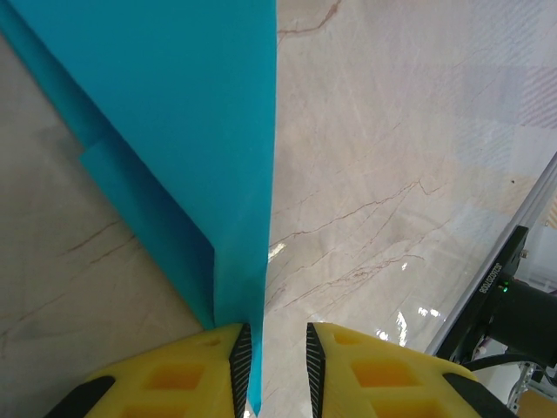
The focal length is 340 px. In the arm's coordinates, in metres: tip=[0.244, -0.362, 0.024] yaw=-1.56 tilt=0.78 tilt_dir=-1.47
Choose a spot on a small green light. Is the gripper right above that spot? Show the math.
Small green light: pixel (506, 289)
Going straight down, the gripper lands at: (262, 329)
Error right in the picture ≈ 0.297 m
Error up in the picture ≈ -0.127 m (measured parallel to the ground, though from here the point appears above the landing spot)
Picture right, in the arm's axes = (cos(yaw), sin(yaw)) = (cos(-1.56), sin(-1.56)) = (0.011, -1.000)
Picture up, in the arm's axes = (-sin(yaw), cos(yaw)) = (1.000, 0.011)
Move = error right · picture right + error up · picture up = 0.297 · (0.011, -1.000) + (-0.127) · (1.000, 0.011) = (-0.124, -0.298) m
Target = tip + move = (0.244, -0.362) + (-0.124, -0.298) = (0.120, -0.660) m
Length of the move = √((-0.124)² + (-0.298)²) = 0.323 m
Lined up (within 0.02 m)? 0.323 ≥ 0.02, so no
